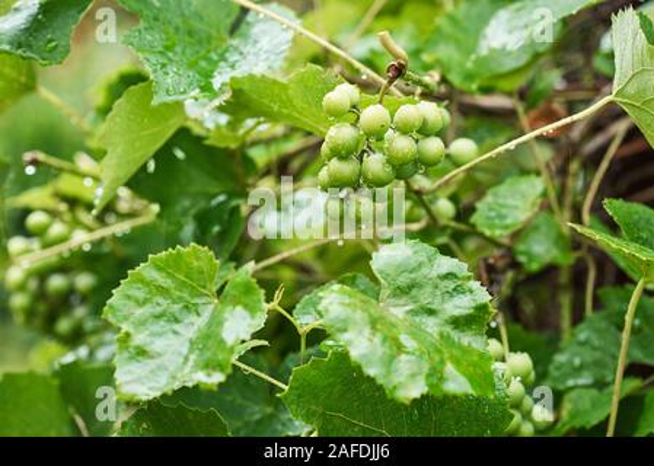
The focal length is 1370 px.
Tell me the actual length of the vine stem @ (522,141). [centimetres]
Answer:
9 cm
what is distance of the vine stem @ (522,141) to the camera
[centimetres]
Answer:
62 cm
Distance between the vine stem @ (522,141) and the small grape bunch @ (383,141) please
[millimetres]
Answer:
67 mm
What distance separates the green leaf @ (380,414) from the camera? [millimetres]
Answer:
593 mm
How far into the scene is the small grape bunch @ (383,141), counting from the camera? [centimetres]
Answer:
60 cm
